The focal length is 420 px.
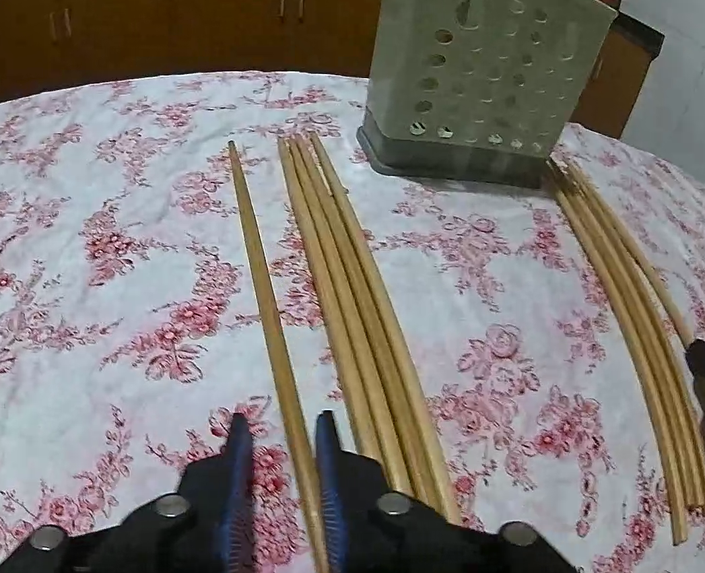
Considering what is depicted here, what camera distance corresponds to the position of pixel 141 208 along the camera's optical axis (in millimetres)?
189

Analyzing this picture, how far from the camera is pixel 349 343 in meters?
0.153

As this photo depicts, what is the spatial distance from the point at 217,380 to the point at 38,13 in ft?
5.015

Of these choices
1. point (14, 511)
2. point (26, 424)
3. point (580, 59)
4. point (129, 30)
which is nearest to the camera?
point (14, 511)

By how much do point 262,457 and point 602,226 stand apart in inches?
11.09

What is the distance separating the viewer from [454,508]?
11.8 cm

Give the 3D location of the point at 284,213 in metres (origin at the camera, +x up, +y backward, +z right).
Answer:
(0.036, -0.202, -0.033)

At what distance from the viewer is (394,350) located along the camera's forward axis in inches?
6.13

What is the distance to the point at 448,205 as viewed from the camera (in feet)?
0.767

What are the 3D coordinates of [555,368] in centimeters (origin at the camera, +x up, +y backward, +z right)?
(-3.4, -16.8, 9.2)

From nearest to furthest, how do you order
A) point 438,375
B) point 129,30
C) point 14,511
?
point 14,511 < point 438,375 < point 129,30

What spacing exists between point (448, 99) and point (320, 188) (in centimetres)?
9.1

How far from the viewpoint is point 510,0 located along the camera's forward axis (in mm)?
167

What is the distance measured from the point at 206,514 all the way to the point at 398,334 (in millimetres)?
105

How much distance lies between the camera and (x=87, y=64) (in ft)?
3.480

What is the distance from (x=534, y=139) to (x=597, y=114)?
69.89 inches

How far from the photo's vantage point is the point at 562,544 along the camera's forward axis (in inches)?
4.55

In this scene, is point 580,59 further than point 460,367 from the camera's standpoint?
Yes

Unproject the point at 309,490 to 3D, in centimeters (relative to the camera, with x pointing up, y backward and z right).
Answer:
(-6.3, -11.7, -1.2)

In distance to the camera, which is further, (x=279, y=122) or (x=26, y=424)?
(x=279, y=122)

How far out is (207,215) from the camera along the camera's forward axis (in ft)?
0.629

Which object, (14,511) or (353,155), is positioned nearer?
(14,511)

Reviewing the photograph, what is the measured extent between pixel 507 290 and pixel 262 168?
146 millimetres
